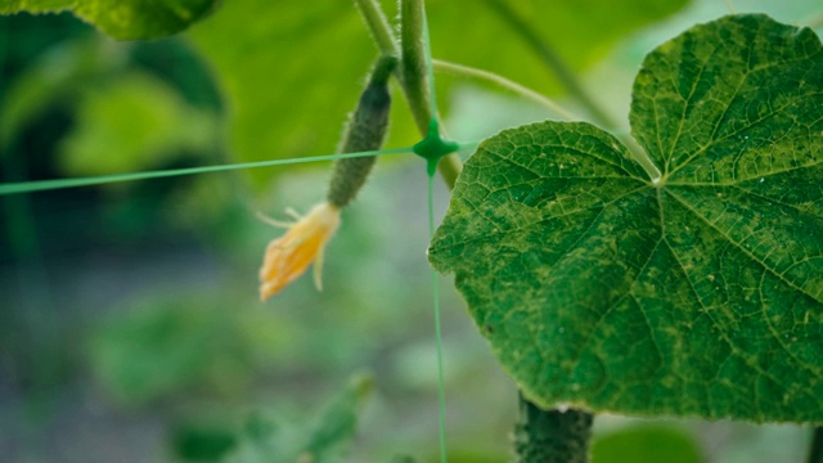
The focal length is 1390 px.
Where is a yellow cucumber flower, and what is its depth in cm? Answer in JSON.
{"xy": [298, 250], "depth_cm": 37.0}
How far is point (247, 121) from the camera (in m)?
0.529
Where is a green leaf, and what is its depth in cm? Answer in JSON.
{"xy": [133, 127], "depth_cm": 96.9}
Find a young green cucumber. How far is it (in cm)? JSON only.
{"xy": [363, 135], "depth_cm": 34.8}
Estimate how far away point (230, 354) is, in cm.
101.2
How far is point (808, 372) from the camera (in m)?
0.296
